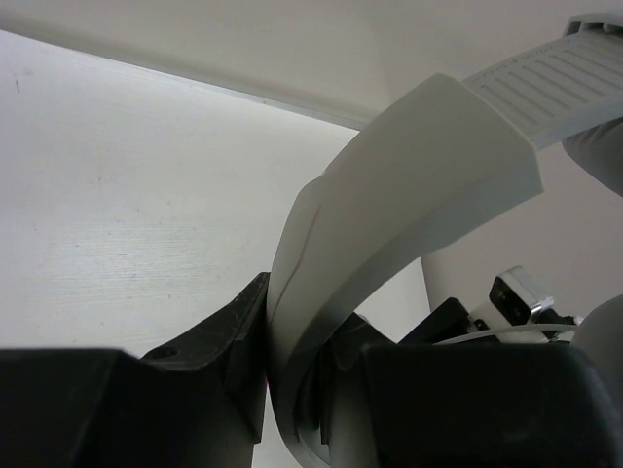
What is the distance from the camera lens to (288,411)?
99 mm

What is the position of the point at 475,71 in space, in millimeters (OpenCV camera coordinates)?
(331, -343, 774)

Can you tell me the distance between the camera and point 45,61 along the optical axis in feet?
1.52

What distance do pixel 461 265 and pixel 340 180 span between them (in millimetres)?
902

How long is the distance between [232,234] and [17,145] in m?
0.29

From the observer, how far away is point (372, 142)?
93 millimetres

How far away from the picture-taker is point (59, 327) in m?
0.42

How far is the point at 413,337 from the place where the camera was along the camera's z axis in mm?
346

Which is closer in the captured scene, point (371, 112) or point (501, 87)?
point (501, 87)

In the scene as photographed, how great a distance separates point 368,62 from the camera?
67.2 cm

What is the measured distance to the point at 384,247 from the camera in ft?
0.24

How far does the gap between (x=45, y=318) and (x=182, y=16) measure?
40.0 cm

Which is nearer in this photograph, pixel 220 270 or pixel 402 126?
pixel 402 126

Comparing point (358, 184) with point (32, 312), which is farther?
point (32, 312)

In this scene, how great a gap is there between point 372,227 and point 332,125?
0.78 meters

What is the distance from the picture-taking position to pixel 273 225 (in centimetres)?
65.4

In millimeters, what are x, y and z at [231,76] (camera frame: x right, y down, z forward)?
(-139, -273, 636)

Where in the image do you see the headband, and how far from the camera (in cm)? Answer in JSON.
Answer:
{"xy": [389, 205], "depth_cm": 7.8}
